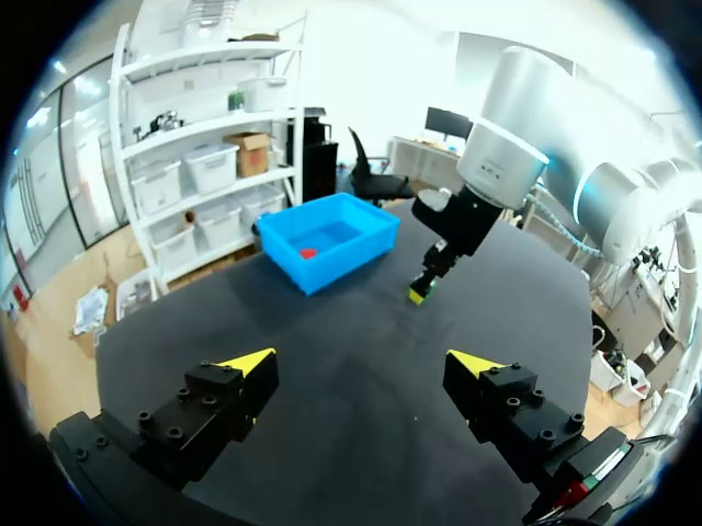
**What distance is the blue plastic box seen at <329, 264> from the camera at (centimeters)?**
36.5cm.

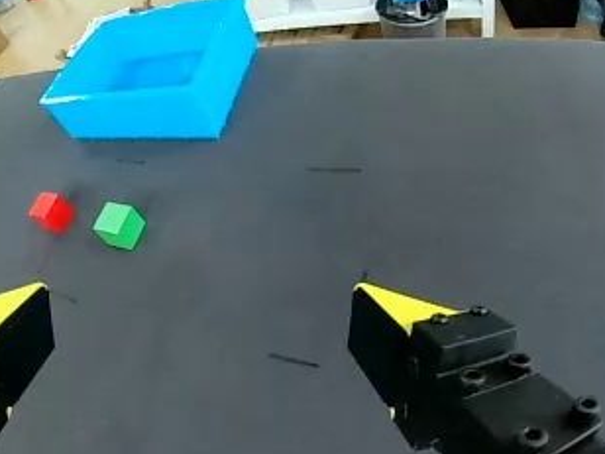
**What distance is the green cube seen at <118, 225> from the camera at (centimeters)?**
33.3cm.

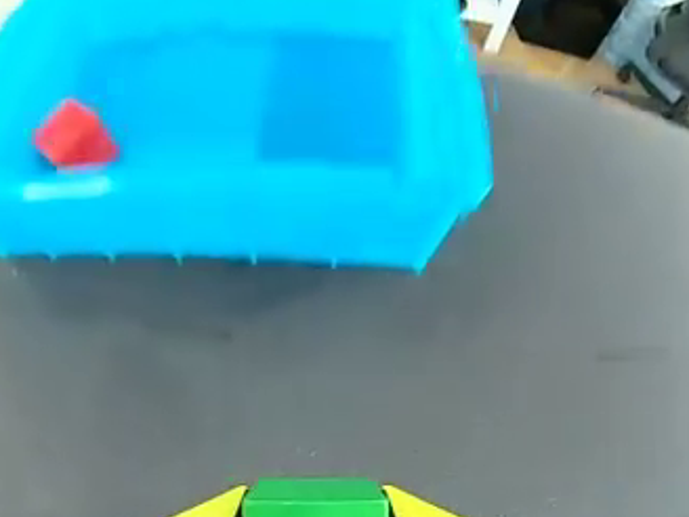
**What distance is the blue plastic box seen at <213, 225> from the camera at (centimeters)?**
15.6cm.

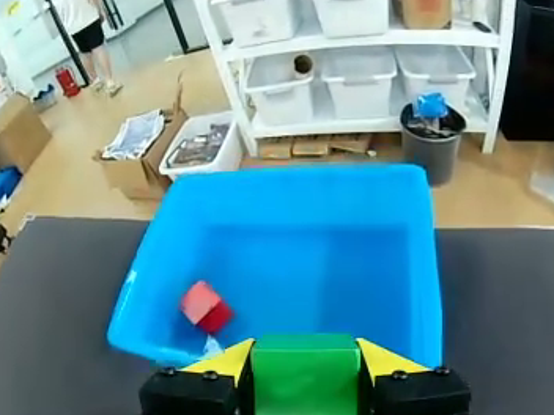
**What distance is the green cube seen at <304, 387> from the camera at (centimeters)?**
8.9cm.

